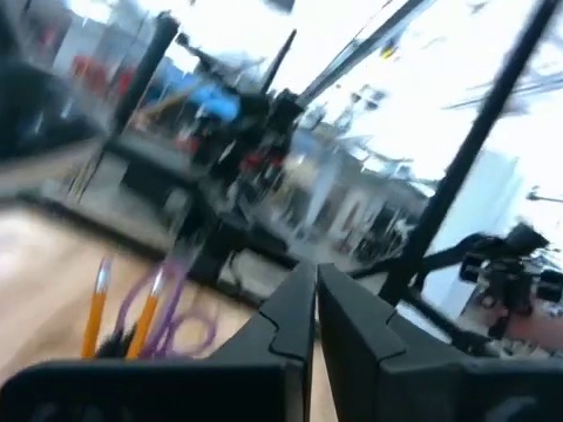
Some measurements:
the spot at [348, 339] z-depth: 3 inches
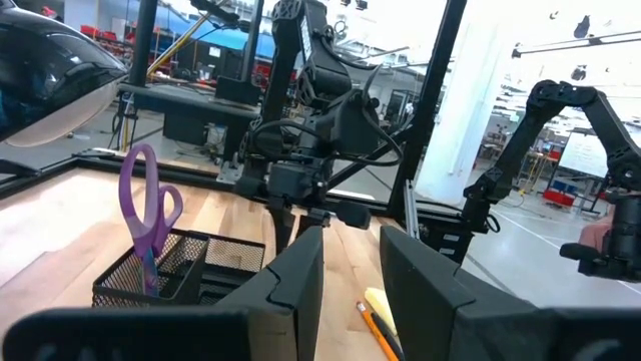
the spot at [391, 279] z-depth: 4 inches
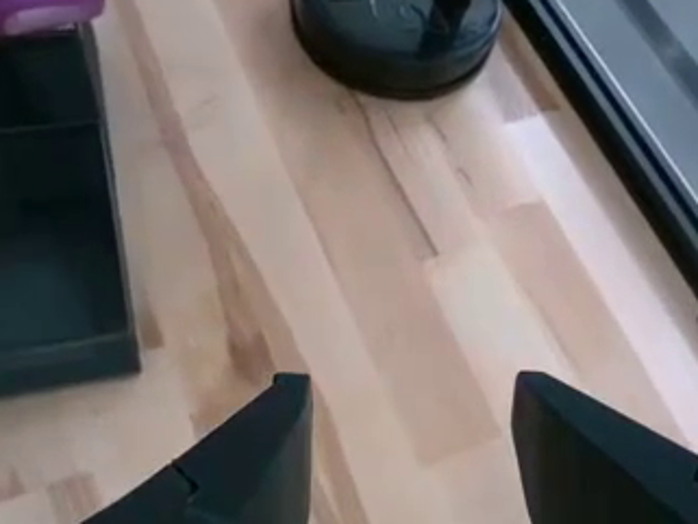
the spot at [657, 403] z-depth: 14 inches
